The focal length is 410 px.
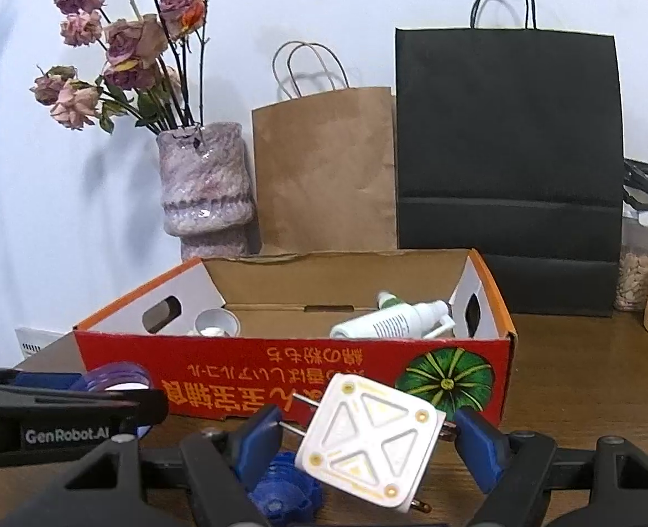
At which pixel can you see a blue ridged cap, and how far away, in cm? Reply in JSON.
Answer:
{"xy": [286, 495], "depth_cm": 18.9}

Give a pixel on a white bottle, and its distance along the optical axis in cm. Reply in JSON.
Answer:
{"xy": [396, 322], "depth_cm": 25.5}

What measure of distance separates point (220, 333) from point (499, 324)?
10.17 inches

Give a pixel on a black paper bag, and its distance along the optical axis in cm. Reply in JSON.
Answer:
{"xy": [506, 164], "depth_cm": 39.8}

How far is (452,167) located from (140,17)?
421 mm

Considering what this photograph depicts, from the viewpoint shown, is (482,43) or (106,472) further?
(482,43)

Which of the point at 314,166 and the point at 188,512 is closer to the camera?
the point at 188,512

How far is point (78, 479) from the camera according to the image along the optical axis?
0.065m

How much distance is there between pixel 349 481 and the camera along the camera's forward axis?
0.353ft

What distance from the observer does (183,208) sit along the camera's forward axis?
529 millimetres

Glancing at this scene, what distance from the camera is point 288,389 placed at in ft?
0.824

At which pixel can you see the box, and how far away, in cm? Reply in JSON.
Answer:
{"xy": [286, 374], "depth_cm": 24.8}

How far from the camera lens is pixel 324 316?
1.499 ft

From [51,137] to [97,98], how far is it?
0.440 m

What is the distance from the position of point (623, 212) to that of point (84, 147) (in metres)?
0.934

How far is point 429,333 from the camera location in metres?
0.261

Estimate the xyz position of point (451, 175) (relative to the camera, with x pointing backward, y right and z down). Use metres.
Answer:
(-0.421, 0.134, -0.098)

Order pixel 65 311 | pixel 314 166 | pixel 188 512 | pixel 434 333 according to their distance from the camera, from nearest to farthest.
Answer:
pixel 188 512 → pixel 434 333 → pixel 314 166 → pixel 65 311

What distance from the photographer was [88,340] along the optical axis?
11.20 inches

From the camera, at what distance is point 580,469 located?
0.072 meters

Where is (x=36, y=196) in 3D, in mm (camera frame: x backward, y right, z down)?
(-835, -720, -190)

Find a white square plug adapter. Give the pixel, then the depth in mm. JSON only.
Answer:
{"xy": [370, 439], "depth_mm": 115}
